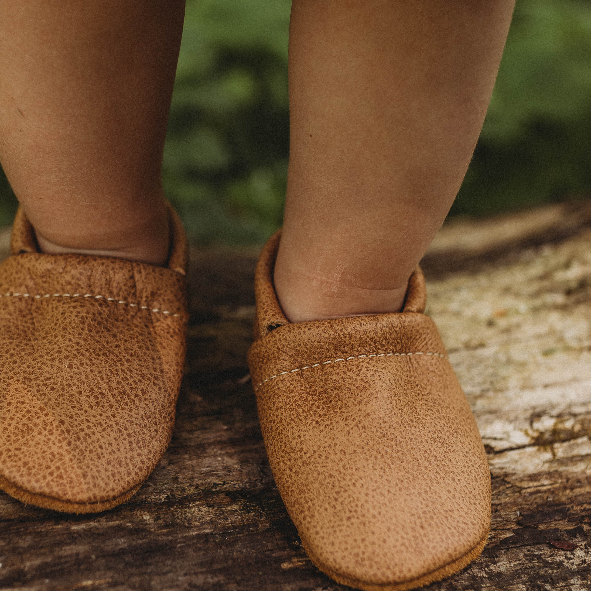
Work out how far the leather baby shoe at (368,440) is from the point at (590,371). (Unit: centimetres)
11.4cm
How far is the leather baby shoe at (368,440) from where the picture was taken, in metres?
0.360m
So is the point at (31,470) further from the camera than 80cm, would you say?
no
